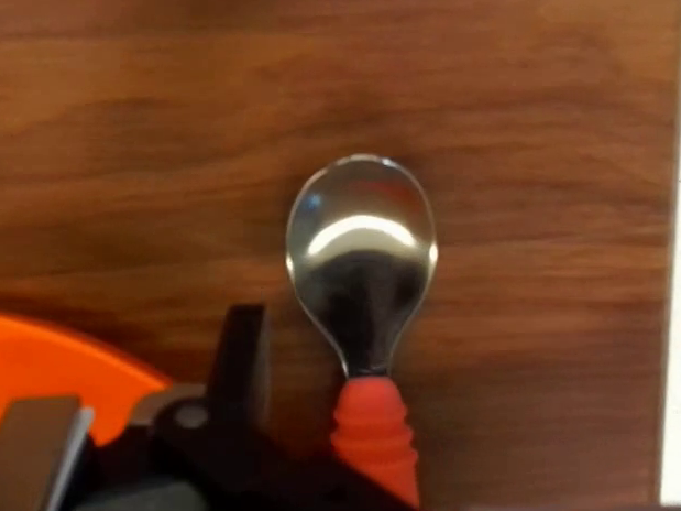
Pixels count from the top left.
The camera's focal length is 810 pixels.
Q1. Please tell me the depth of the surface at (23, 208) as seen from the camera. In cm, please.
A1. 17.5

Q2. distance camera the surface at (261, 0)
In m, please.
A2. 0.161

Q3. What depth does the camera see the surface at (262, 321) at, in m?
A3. 0.148

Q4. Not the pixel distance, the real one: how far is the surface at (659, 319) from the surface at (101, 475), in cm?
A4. 12.7

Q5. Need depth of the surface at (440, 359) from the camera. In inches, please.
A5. 7.3

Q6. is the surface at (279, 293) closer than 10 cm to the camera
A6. No.

